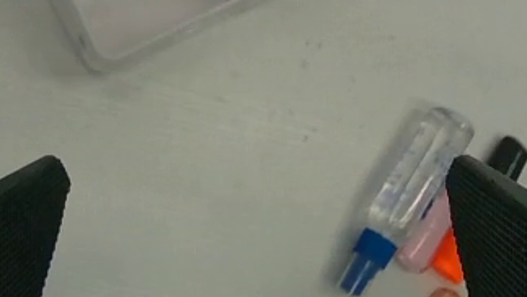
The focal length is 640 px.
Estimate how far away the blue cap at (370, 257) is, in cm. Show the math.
Physical span: about 3.9 cm
Opposite edges: (352, 294), (382, 235)
Span in pixels = sqrt((382 - 352)^2 + (294 - 235)^2) = 66 px
Depth = focal length * physical span / span in pixels = 640 * 3.9 / 66 = 37.8 cm
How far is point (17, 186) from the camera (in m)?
0.123
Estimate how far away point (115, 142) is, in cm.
35.0
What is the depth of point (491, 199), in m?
0.119
